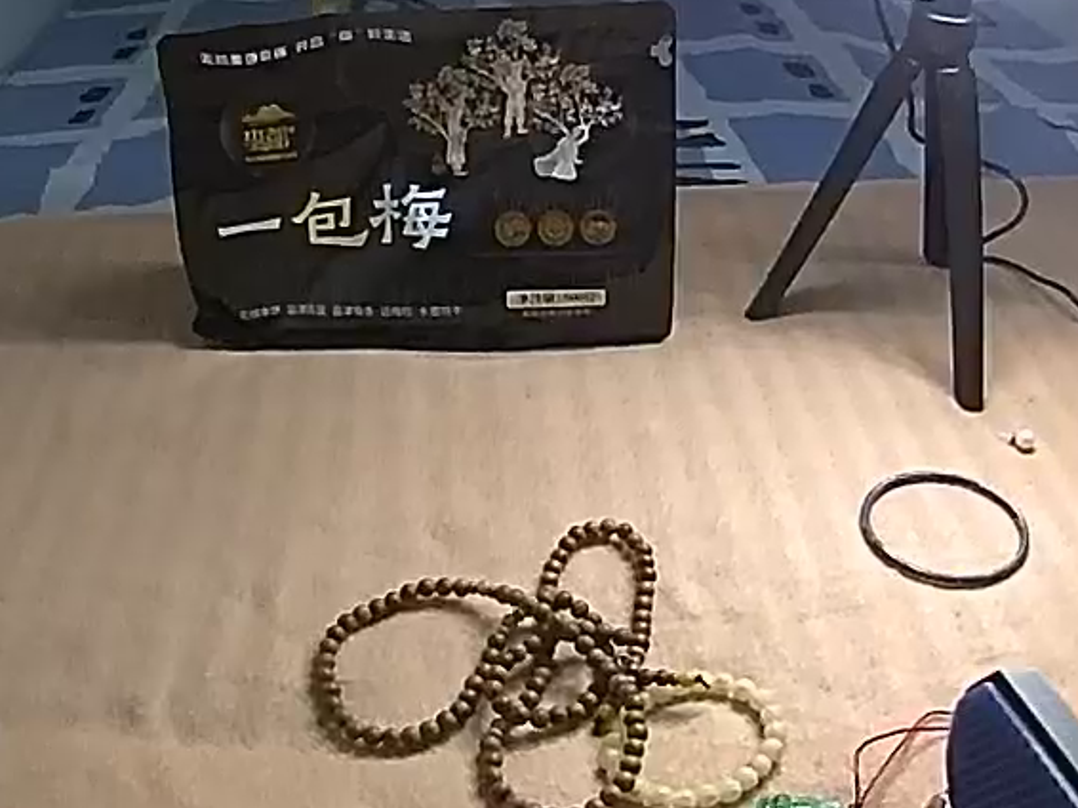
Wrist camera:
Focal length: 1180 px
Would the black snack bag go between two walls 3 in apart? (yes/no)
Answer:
No
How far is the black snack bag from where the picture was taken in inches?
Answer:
The camera is 21.7 in from the black snack bag.
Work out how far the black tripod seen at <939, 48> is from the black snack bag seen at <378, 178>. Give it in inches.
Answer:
That's roughly 10.6 in.
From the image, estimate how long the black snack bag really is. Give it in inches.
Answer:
I make the black snack bag about 9.3 in.
